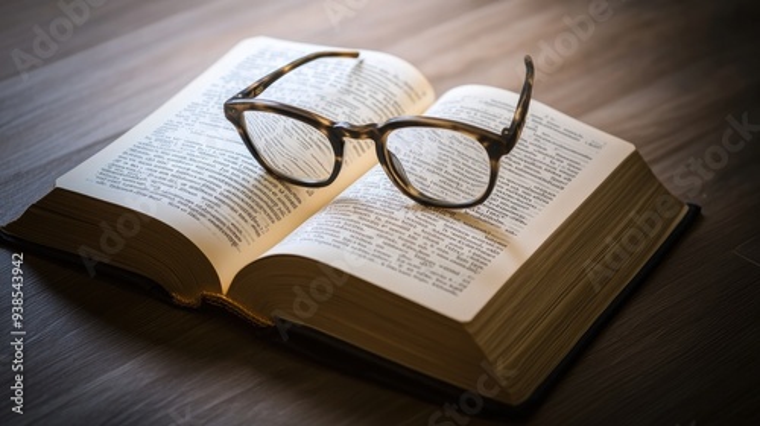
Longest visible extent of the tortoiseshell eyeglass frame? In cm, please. About 13.8 cm
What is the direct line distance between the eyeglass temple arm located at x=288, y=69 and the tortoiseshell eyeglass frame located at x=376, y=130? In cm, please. About 9.3 cm
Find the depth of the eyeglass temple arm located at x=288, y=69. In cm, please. About 79.9 cm
